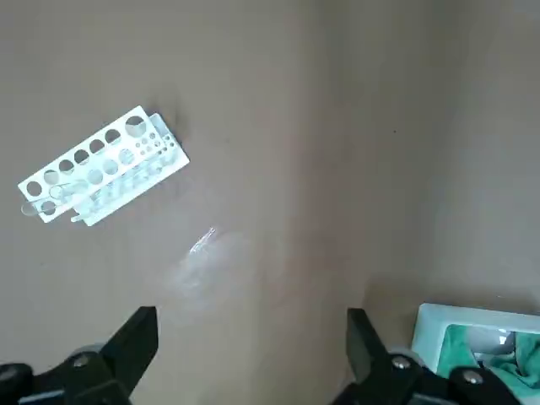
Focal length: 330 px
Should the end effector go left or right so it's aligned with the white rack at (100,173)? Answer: left
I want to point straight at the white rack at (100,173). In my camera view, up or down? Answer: up
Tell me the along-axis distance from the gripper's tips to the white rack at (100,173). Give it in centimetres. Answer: 33.4 centimeters
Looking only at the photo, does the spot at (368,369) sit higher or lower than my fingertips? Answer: lower
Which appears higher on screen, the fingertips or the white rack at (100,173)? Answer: the white rack at (100,173)
